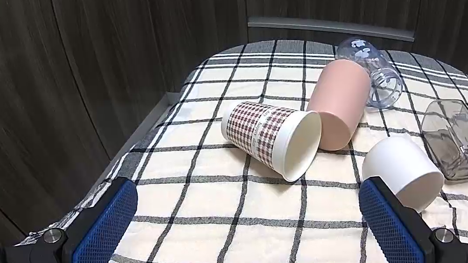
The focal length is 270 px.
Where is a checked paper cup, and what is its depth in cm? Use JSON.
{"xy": [270, 138], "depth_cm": 24.8}
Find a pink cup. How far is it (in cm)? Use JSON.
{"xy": [338, 103], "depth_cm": 28.3}
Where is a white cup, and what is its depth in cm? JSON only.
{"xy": [402, 173], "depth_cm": 19.4}
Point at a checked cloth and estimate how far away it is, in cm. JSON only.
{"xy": [233, 243], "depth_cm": 21.2}
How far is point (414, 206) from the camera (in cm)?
20.3
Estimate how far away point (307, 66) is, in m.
0.481
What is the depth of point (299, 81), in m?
0.440
